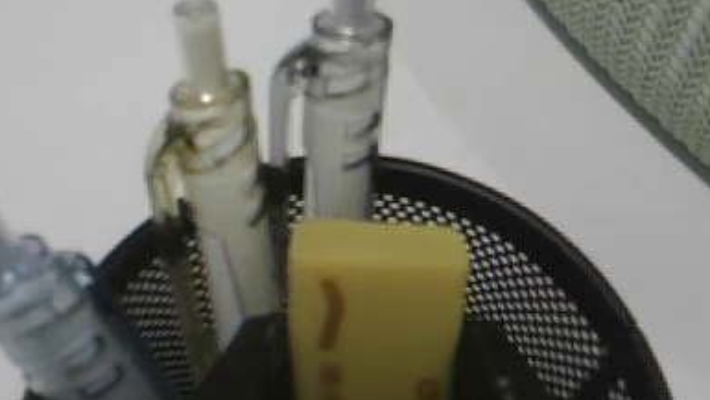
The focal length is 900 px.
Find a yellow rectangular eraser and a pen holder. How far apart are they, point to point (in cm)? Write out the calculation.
Yellow rectangular eraser: at (378, 290), depth: about 10.1 cm
Pen holder: at (535, 286), depth: about 13.0 cm
Offset across the image: about 2.4 cm
Depth offset = 13.0 - 10.1 = 2.9 cm
Total distance = sqrt(offset across the image^2 + depth offset^2) = sqrt(2.4^2 + 2.9^2) = 3.8 cm
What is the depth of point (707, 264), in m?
0.24
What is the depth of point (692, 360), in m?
0.23
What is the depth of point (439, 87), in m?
0.28
